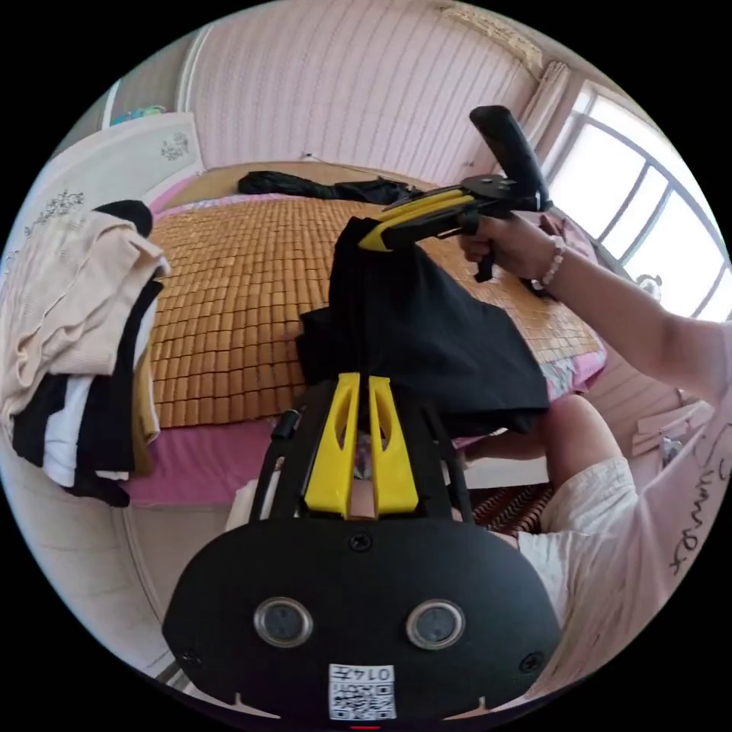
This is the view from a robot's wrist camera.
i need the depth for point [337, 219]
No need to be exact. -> about 68 centimetres
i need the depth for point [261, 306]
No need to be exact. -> about 40 centimetres
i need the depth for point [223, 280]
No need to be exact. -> about 42 centimetres
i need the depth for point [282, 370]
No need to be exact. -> about 35 centimetres
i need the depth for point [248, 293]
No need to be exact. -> about 42 centimetres
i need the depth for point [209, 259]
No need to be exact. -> about 44 centimetres
